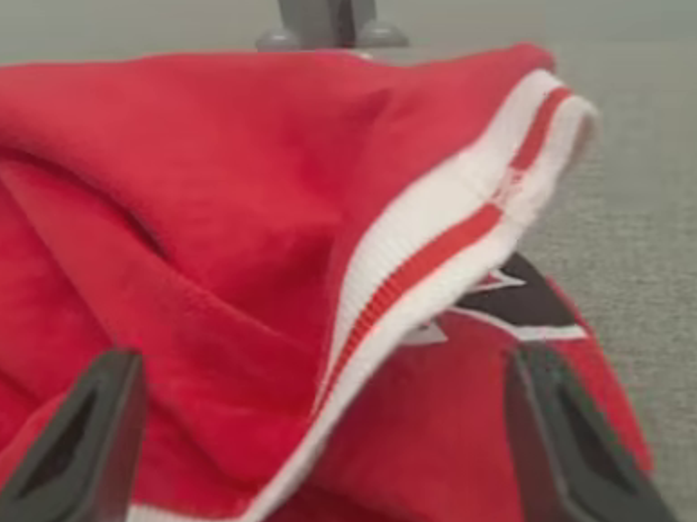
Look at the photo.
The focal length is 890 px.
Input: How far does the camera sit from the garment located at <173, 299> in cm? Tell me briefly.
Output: Depth: 11.4 centimetres.
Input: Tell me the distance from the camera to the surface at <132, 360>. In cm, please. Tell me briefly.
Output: 9.9 centimetres from the camera.
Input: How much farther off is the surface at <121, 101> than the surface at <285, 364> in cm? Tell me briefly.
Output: Roughly 3.0 centimetres farther from the camera.
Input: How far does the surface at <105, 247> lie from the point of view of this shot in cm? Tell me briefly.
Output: 12.1 centimetres from the camera.
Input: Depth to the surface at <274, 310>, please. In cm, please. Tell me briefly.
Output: Roughly 11.8 centimetres.
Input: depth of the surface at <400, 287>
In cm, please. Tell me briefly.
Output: Maybe 10.1 centimetres.
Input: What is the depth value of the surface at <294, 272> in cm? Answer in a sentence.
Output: It's roughly 11.9 centimetres from the lens.
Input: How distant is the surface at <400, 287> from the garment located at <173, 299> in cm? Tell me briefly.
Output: Estimated: 3.1 centimetres.
